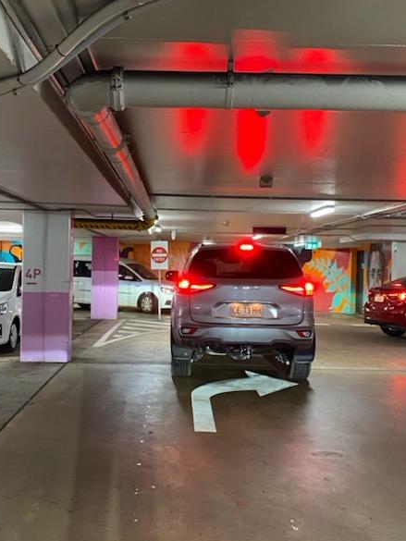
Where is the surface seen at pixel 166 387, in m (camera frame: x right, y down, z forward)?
(-0.49, 1.54, 7.77)

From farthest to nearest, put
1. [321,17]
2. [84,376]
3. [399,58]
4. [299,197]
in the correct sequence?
[299,197], [84,376], [399,58], [321,17]

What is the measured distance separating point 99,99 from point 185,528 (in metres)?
2.79

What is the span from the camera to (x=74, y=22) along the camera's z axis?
10.4ft

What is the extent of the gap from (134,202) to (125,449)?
5.56m

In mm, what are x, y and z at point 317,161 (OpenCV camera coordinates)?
(1416, -1365, 7421)

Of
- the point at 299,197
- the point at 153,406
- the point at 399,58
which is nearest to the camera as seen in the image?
the point at 399,58

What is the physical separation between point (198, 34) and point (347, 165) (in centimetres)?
455

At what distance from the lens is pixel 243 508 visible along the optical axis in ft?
12.9

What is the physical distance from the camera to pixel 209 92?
154 inches

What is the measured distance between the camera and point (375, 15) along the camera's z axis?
10.8ft

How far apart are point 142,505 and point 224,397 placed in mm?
3432

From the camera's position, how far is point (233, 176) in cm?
857

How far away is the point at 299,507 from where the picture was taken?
158 inches

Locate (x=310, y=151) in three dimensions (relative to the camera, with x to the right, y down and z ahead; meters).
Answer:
(1.21, -1.37, 6.79)

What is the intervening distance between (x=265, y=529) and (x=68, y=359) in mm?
6742

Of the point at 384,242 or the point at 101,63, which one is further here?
the point at 384,242

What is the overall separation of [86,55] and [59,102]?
0.56m

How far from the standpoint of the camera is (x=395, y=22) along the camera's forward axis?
341 cm

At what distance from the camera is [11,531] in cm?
342

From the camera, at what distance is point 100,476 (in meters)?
4.35

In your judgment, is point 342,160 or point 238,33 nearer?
point 238,33

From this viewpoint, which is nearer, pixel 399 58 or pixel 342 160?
pixel 399 58
